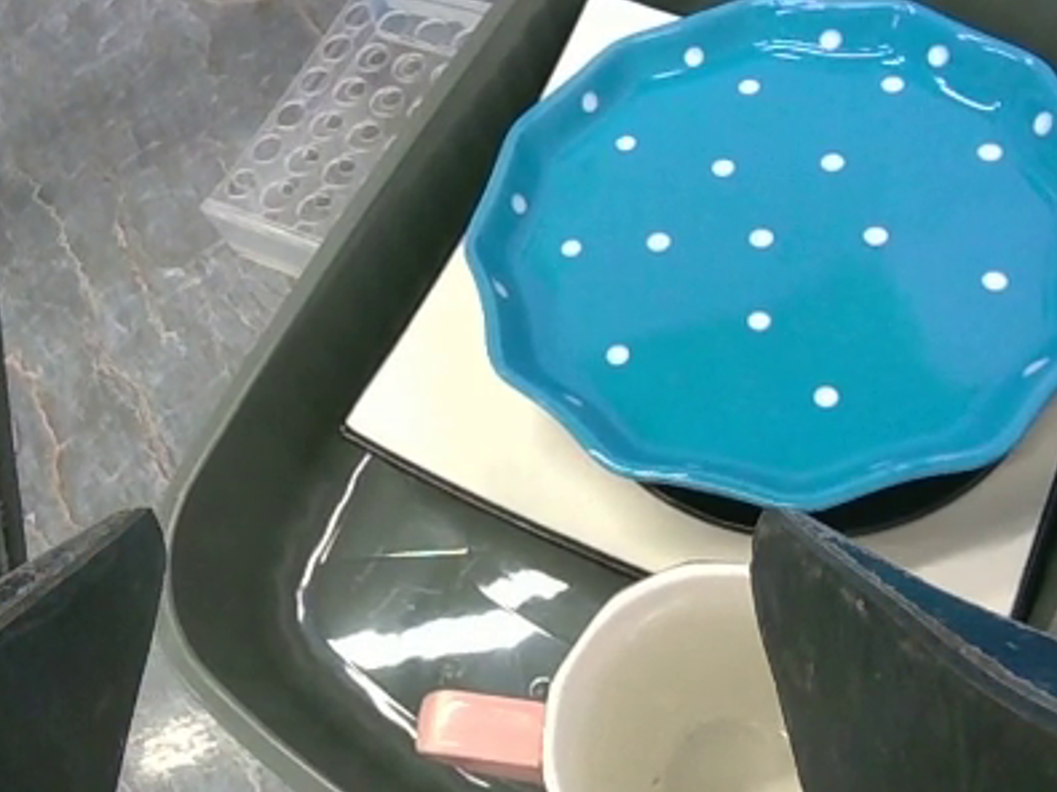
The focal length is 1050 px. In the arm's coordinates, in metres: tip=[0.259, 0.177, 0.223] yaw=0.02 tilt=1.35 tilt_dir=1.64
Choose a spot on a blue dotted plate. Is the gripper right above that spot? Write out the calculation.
Blue dotted plate: pixel (798, 250)
Spot straight below the gripper: (548, 689)
Gap right in the image: about 0.078 m
Gap up in the image: about 0.145 m
Image right, in the arm's axes = (cos(yaw), sin(yaw)) = (cos(0.02), sin(0.02)) = (1.000, 0.020)
Image up, in the arm's axes = (-sin(yaw), cos(yaw)) = (-0.020, 1.000)
Move = gap right * image right + gap up * image up = 0.078 * (1.000, 0.020) + 0.145 * (-0.020, 1.000) = (0.075, 0.147) m
Goal = tip + move = (0.259, 0.177) + (0.075, 0.147) = (0.334, 0.324) m
Distance to move = sqrt(0.075^2 + 0.147^2) = 0.165 m
Lined up (within 0.02 m)? 0.165 >= 0.02, so no
